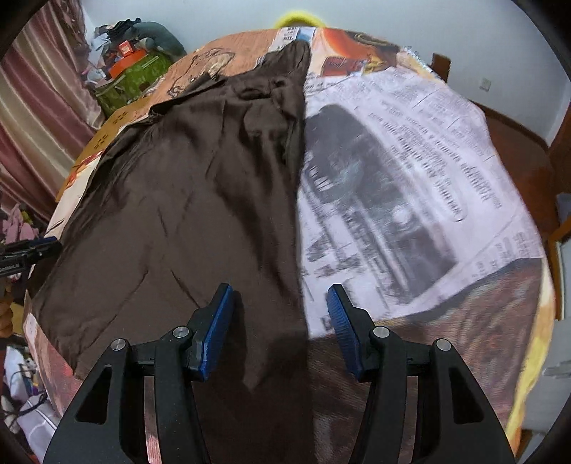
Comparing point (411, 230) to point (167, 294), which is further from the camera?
point (167, 294)

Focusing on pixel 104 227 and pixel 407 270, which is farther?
pixel 104 227

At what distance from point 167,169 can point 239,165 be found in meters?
0.084

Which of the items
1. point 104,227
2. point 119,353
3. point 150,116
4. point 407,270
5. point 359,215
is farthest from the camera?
point 150,116

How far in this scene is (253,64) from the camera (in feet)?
1.173

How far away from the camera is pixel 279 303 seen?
114 mm

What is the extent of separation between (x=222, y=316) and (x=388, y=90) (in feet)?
0.819

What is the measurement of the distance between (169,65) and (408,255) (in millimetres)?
1852

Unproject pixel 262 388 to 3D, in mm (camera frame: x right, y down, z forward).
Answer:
(-8, 79, 97)

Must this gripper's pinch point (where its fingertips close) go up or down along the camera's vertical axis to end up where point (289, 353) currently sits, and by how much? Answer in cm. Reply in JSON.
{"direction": "down", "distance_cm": 2.3}

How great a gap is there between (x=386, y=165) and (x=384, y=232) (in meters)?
0.047

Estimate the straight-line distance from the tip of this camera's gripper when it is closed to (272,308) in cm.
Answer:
1.6

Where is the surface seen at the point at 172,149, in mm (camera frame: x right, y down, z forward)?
(-110, -93, 199)

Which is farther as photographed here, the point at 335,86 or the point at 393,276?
the point at 335,86

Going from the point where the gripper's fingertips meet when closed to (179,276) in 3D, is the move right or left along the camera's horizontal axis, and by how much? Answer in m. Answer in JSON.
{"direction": "left", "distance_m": 0.068}

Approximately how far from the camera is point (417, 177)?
116 mm

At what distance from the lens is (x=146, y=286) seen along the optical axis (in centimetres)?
14.3

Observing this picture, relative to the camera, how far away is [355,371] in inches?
2.47

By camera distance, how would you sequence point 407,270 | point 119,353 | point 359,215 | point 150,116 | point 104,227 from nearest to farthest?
1. point 119,353
2. point 407,270
3. point 359,215
4. point 104,227
5. point 150,116

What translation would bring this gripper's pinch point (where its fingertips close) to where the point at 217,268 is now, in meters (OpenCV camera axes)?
(-0.038, -0.018, 0.003)

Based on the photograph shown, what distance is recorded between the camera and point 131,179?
0.656 ft

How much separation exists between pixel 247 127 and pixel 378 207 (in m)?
0.124

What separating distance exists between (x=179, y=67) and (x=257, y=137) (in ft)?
2.135

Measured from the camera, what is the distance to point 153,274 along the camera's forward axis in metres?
0.145

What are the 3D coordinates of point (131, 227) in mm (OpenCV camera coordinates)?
(-131, -10, 168)

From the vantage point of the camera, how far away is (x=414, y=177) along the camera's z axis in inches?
4.57

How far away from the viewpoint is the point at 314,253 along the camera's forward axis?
0.410ft
